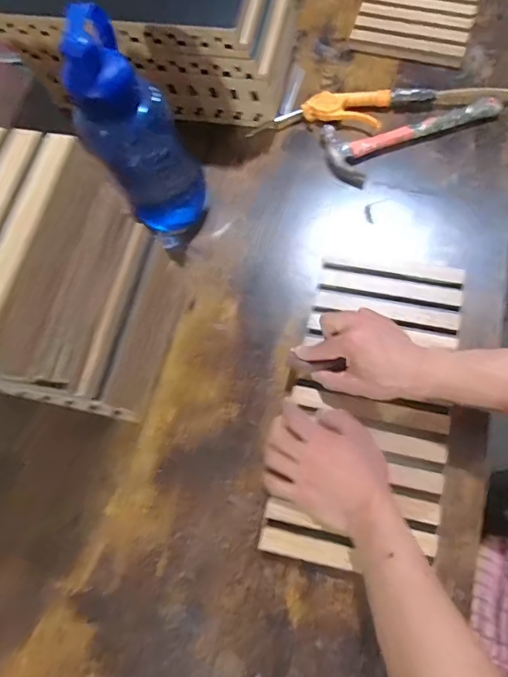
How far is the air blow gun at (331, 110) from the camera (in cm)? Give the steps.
Opposite edges: (247, 137), (436, 92)
Actual size across the line of sight ≈ 29.4 cm
Size in pixels = √((436 - 247)² + (137 - 92)²) = 194 px
Focal length ≈ 440 px
Distance from the camera = focal length × actual size / size in pixels = 440 × 29.4 / 194 = 66.7 cm
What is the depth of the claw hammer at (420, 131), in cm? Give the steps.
Opposite edges: (320, 140), (503, 109)
Actual size across the line of sight ≈ 27.5 cm
Size in pixels = √((503 - 320)² + (140 - 109)²) = 186 px
Distance from the camera = focal length × actual size / size in pixels = 440 × 27.5 / 186 = 65.1 cm
